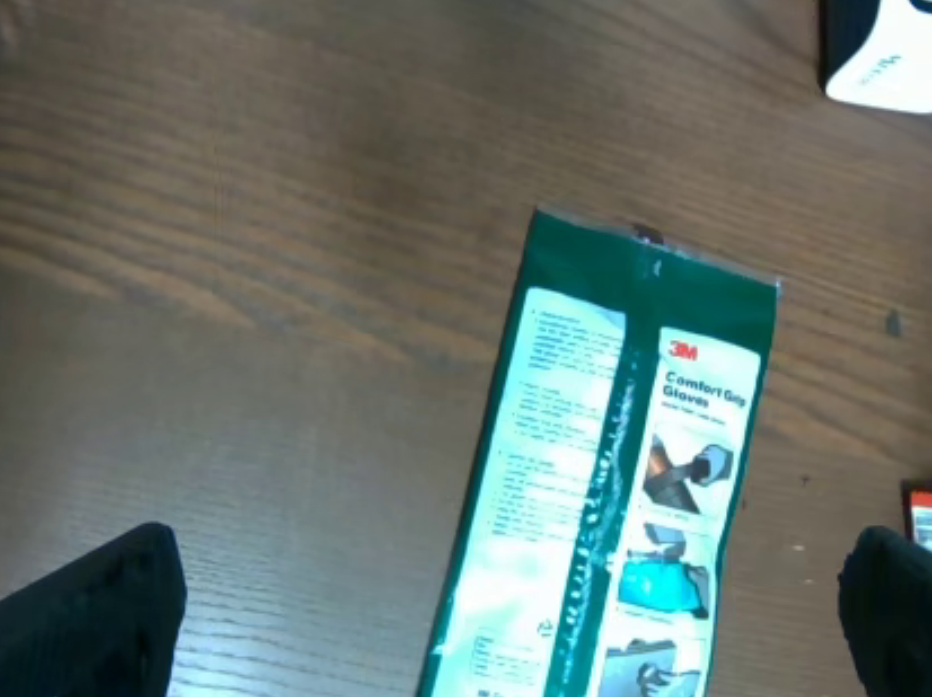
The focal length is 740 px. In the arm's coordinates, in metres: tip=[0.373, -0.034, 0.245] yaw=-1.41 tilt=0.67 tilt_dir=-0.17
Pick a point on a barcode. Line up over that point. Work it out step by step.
Barcode: pixel (930, 519)
Where the gripper would land: (367, 469)
Error right in the picture ≈ 0.302 m
Error up in the picture ≈ -0.029 m
Picture right, in the arm's axes = (cos(yaw), sin(yaw)) = (cos(-1.41), sin(-1.41)) = (0.160, -0.987)
Picture up, in the arm's axes = (-sin(yaw), cos(yaw)) = (0.987, 0.160)
Move = error right * picture right + error up * picture up = 0.302 * (0.160, -0.987) + (-0.029) * (0.987, 0.160) = (0.020, -0.303) m
Goal = tip + move = (0.373, -0.034) + (0.020, -0.303) = (0.393, -0.337) m
Distance to move = sqrt(0.020^2 + (-0.303)^2) = 0.304 m
Lined up to begin with (within 0.02 m)? 0.304 >= 0.02, so no
